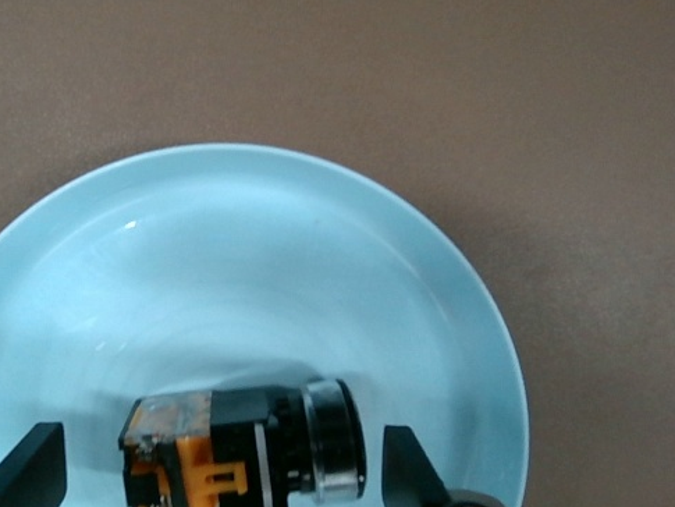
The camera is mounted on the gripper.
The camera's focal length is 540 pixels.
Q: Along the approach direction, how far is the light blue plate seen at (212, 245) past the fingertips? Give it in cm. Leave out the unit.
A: 1.2
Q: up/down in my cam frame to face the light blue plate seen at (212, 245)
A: up
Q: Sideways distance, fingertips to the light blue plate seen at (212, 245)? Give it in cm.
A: left 0.4
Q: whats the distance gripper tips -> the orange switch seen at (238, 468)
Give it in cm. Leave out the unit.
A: 1.8
